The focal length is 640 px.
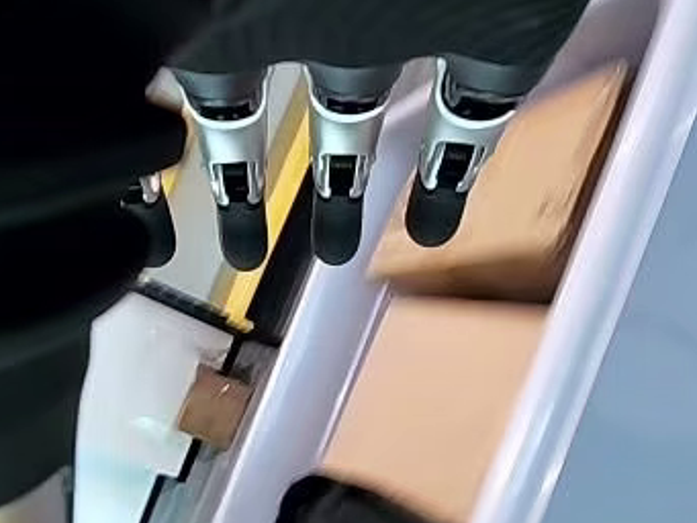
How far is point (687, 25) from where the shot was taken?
0.915 feet

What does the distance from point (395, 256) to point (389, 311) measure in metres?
0.060

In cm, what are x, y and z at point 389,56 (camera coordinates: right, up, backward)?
(0.5, 2.5, -8.8)

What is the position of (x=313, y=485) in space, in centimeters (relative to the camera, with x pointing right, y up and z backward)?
(-2.7, -17.3, -48.0)

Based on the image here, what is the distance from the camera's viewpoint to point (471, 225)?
16.27 inches

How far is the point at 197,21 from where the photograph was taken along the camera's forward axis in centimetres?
6.3

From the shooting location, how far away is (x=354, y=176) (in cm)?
16.8

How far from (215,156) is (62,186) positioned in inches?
3.89

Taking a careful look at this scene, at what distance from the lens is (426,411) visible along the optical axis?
425 millimetres

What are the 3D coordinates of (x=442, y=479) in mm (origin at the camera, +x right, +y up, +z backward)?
(57, -133, -383)

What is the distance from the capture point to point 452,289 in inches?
17.99

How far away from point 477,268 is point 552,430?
0.597 feet

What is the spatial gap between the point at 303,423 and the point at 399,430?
4.40 inches

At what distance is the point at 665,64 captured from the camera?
0.274 metres

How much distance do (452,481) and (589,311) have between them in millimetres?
171

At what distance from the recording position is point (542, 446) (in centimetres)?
23.9

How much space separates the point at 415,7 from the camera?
7.9 cm
